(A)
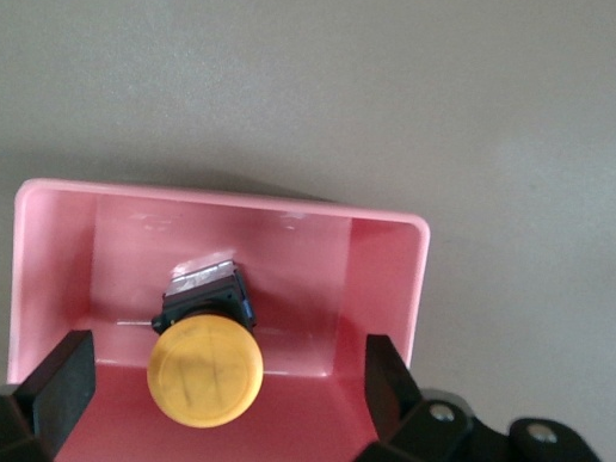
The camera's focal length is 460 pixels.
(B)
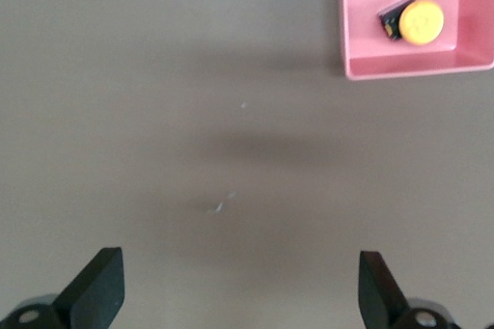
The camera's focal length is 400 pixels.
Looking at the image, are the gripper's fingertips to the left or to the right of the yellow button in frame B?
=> Left.
